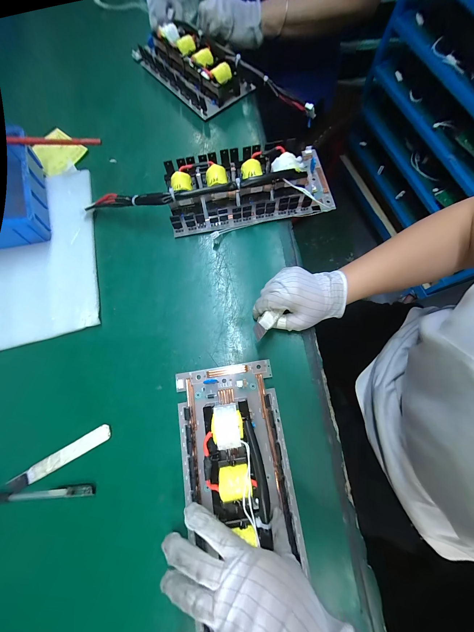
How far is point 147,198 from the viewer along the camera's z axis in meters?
0.366

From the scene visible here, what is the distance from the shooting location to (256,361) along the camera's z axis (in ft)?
1.112

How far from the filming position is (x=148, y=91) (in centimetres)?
52.5

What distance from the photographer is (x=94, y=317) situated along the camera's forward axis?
1.181ft

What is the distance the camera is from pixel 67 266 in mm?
387

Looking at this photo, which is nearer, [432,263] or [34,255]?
[432,263]

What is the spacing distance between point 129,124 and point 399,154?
102.4 centimetres

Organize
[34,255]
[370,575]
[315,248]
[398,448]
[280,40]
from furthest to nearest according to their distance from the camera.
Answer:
[315,248] > [280,40] > [34,255] > [398,448] > [370,575]

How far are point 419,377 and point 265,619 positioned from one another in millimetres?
277

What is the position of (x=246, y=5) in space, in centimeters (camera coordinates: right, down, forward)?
(2.1, -64.6, 47.9)

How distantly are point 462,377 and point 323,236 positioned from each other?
1.251m

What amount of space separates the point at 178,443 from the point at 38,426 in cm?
20.2

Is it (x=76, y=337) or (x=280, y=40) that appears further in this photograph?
(x=280, y=40)

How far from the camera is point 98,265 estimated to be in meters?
0.390

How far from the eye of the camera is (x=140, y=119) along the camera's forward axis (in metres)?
0.507

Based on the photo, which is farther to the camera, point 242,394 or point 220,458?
point 242,394

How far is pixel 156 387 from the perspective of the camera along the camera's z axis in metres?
0.338

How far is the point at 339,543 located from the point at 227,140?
69.1 cm

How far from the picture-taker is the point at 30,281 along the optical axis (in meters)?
0.378

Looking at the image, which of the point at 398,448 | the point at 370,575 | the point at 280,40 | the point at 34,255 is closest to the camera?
the point at 370,575

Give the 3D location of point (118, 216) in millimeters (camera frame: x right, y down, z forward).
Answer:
(-215, -181, 418)

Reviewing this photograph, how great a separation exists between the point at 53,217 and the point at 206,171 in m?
0.283

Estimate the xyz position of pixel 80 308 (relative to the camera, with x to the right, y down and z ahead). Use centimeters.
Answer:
(-24.9, -1.2, 36.6)
